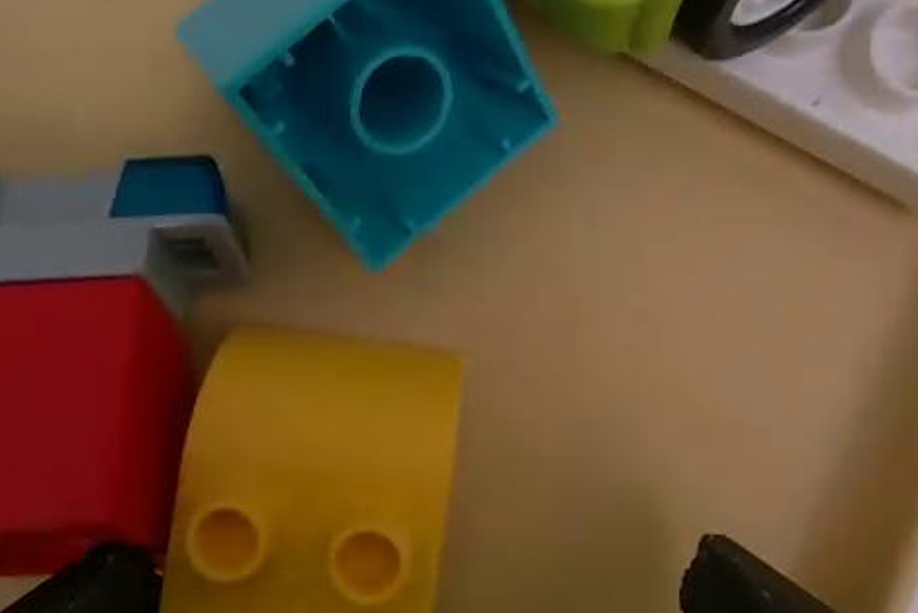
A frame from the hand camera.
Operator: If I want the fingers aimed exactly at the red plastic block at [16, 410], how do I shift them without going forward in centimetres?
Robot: That's 4.5 cm to the left and 2.4 cm up.
